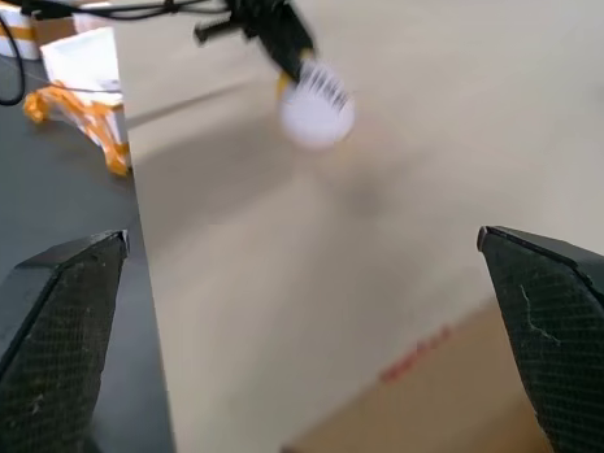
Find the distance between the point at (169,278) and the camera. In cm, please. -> It's roughly 31.7 centimetres from the lens.
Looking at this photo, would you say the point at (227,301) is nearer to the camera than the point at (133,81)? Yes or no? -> yes
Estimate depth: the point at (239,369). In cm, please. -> Around 27.9 centimetres.
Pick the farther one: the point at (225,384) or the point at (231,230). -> The more distant is the point at (231,230).
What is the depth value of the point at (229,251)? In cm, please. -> Looks like 33.6 centimetres.
